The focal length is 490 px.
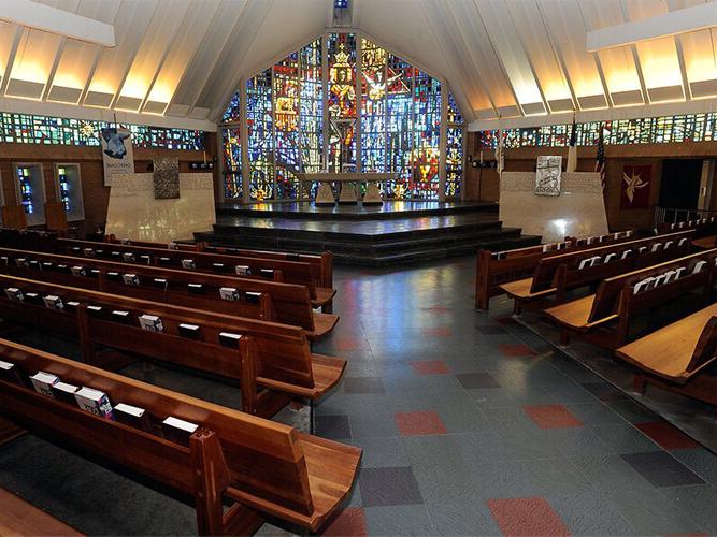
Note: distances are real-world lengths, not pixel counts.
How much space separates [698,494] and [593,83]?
12376 mm

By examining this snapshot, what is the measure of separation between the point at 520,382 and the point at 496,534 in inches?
64.9

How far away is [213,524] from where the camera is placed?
5.13 feet

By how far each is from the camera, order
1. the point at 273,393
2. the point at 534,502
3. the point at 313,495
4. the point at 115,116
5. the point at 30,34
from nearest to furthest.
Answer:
the point at 313,495 < the point at 534,502 < the point at 273,393 < the point at 30,34 < the point at 115,116

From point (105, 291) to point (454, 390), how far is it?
307 cm

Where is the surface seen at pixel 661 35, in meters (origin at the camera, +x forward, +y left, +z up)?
(9.14, -5.51, 4.24)

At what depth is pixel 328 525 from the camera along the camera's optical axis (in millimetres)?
2056

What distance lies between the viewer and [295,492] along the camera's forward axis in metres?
1.56

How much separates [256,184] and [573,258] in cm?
1272

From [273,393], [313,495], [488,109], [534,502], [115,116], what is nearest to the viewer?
[313,495]

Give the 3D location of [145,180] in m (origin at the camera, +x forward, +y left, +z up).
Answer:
(9.11, 3.99, 1.64)

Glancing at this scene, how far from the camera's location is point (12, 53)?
30.3ft

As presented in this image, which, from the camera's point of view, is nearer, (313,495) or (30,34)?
(313,495)

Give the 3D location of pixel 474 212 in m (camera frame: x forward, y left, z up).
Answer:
(13.30, -3.10, 1.51)

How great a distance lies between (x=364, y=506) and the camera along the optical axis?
219 centimetres

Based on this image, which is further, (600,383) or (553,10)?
(553,10)

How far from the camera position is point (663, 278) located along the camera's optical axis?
4110 millimetres

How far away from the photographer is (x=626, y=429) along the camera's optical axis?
9.50 feet

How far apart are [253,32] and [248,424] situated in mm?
14092

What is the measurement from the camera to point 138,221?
901cm

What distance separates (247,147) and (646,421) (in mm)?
14458

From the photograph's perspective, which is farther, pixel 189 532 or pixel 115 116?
pixel 115 116

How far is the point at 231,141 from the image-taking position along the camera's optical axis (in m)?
15.9
